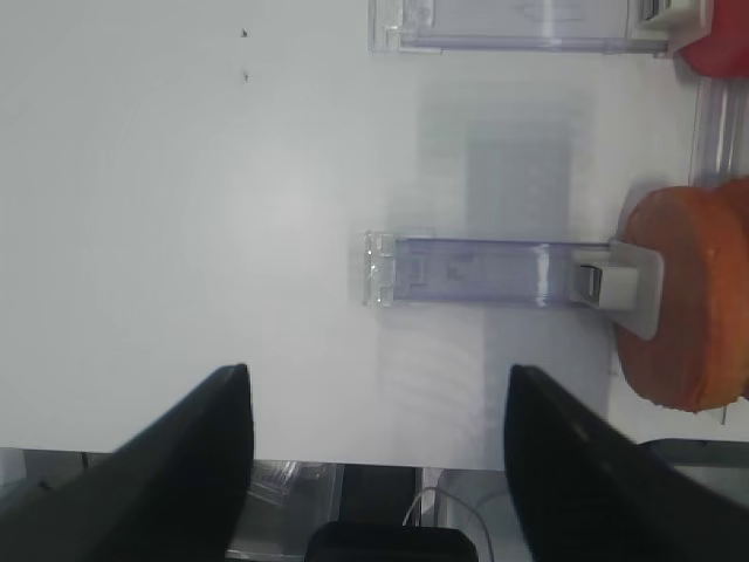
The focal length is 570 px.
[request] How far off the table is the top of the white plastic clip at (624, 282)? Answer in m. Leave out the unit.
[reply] 0.059
